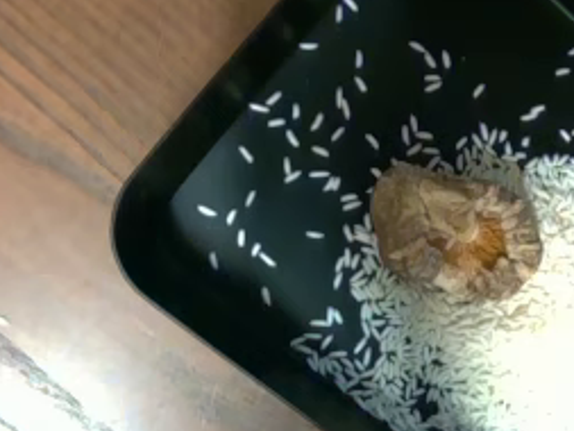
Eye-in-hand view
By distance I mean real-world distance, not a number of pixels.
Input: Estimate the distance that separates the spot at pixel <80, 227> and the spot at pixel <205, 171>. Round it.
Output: ~2 in.
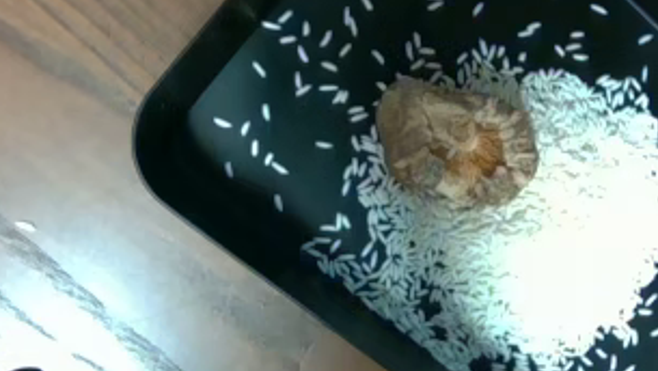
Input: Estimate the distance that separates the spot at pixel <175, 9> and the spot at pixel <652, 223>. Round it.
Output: ~8 in.
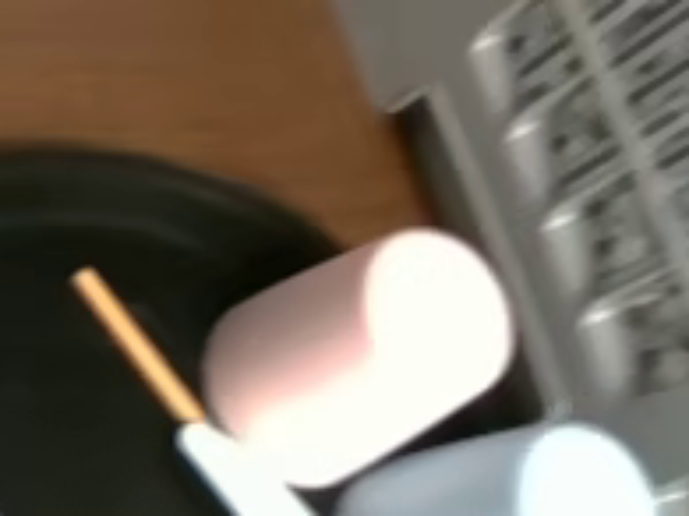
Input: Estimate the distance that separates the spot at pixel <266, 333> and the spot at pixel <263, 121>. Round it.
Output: ~5 in.
